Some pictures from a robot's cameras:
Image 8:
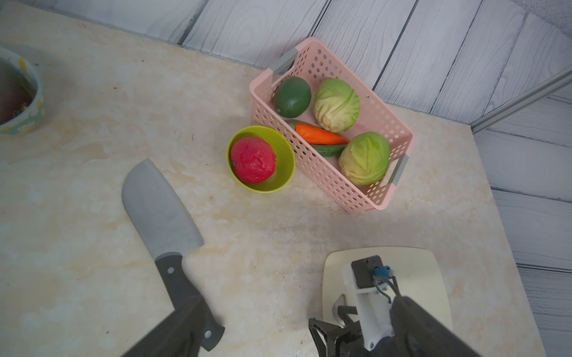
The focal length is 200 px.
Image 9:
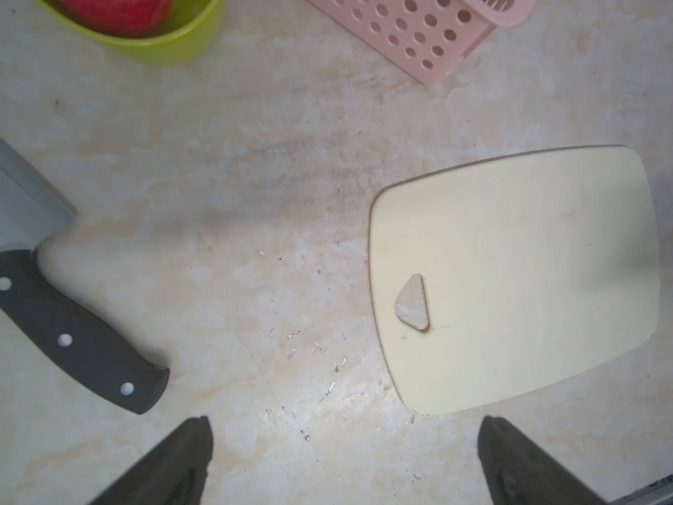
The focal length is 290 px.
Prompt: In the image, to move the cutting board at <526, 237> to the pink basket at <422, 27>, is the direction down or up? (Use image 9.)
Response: up

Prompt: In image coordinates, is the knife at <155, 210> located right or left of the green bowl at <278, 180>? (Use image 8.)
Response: left

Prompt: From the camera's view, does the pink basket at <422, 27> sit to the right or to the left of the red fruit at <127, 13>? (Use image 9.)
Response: right

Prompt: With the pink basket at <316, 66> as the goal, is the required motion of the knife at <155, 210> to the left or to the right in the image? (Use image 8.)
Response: right

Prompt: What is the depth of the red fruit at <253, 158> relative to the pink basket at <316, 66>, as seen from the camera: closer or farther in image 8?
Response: closer

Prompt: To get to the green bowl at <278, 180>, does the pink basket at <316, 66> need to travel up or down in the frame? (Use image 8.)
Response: down

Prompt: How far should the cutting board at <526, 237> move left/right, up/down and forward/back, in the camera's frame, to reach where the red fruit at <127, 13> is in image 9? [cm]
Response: 27.7 centimetres to the left, then 10.3 centimetres up, then 10.0 centimetres back

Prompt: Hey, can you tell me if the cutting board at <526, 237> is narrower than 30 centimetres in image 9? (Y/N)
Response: Y

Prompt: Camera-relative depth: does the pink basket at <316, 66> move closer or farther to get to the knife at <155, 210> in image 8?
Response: closer

